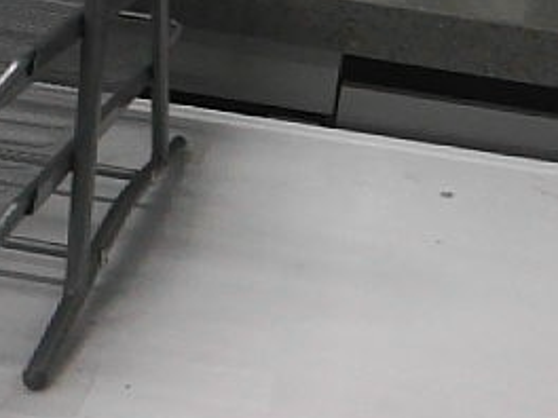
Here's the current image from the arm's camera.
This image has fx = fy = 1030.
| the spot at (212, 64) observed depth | 72.9 cm |
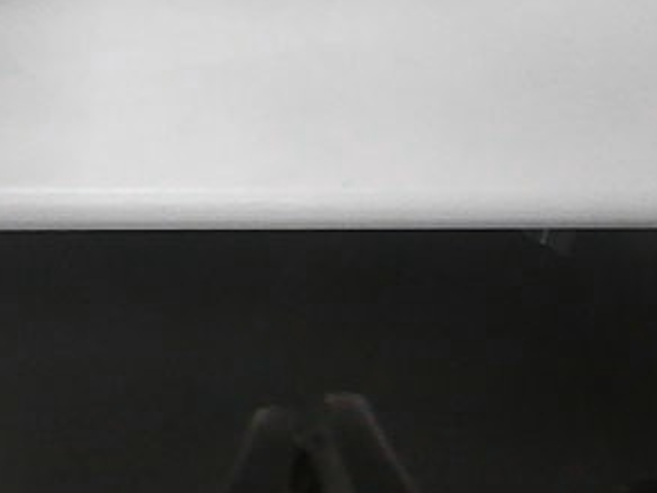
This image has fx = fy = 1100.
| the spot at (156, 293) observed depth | 113.0 cm |
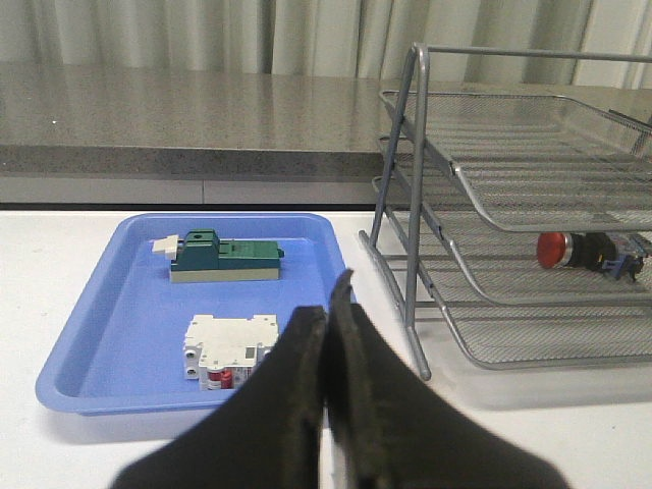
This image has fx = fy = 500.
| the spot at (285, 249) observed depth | 62.1 cm |
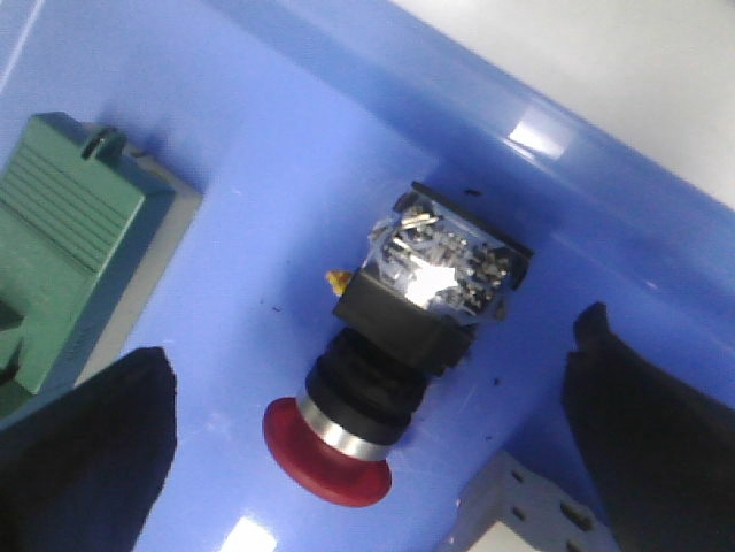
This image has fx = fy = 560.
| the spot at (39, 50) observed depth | 17.1 cm |
